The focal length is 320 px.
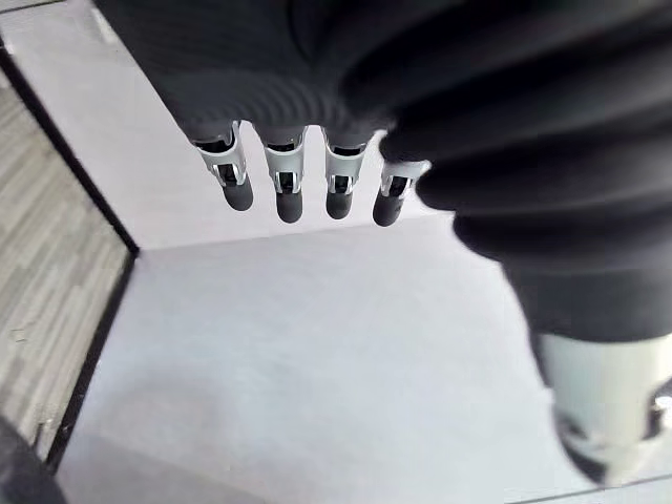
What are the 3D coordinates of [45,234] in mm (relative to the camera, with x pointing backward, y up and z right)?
(-917, 83, -869)

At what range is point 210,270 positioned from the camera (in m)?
1.301

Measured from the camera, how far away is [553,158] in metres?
0.083

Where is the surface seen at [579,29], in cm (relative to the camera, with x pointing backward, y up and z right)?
(-6.6, 4.9, 5.0)

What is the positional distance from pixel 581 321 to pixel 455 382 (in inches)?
38.12

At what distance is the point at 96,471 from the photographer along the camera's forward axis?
833 mm

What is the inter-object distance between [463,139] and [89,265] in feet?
4.446

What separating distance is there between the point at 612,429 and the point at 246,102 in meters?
0.187

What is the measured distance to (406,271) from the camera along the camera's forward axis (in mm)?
1283

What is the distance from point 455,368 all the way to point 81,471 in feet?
3.574

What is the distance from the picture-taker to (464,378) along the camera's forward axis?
0.991 meters

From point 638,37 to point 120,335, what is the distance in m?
1.371

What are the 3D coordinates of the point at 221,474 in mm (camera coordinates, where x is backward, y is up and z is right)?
(-829, -550, -323)

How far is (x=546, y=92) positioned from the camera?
0.075 m

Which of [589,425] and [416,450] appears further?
[416,450]

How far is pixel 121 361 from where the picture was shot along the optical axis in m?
1.040

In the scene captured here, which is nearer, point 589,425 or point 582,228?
point 582,228

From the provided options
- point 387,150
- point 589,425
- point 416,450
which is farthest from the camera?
point 416,450

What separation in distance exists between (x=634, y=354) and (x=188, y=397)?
108.9 centimetres

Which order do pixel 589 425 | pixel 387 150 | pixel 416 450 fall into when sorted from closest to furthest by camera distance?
pixel 387 150, pixel 589 425, pixel 416 450

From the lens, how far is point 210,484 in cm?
81.3

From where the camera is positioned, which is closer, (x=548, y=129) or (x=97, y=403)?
(x=548, y=129)

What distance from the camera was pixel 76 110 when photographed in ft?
3.360
